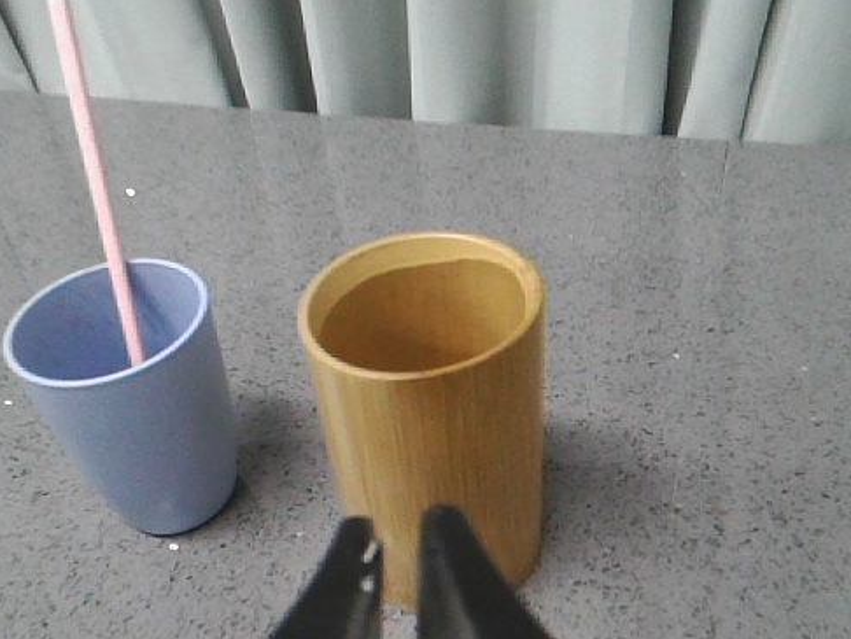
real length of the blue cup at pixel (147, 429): 4.6 in
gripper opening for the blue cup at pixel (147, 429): 2.8 in
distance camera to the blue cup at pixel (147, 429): 12.9 in
